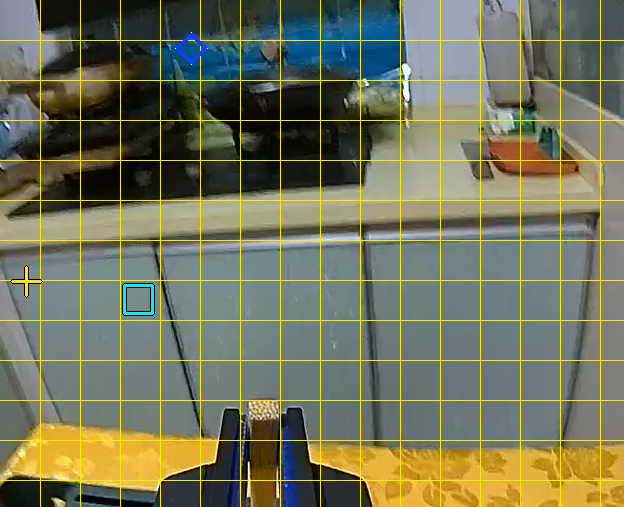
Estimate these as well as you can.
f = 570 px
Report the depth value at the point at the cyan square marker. 101.9cm
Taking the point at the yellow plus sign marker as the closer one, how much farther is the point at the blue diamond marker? 31.9cm
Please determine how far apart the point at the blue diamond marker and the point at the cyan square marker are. 70.1cm
